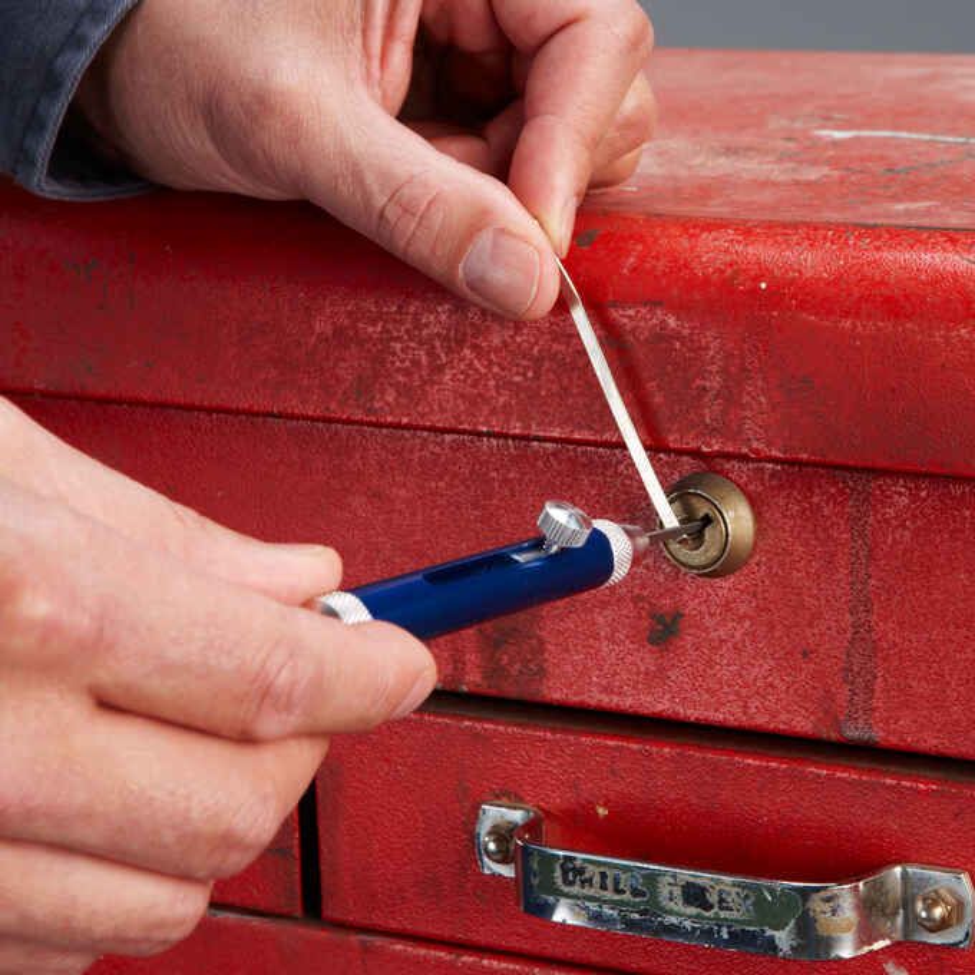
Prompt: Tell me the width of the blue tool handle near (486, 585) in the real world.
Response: 11 millimetres

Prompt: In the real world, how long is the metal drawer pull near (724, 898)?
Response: 95 millimetres

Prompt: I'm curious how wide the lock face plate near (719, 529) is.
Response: 20 millimetres

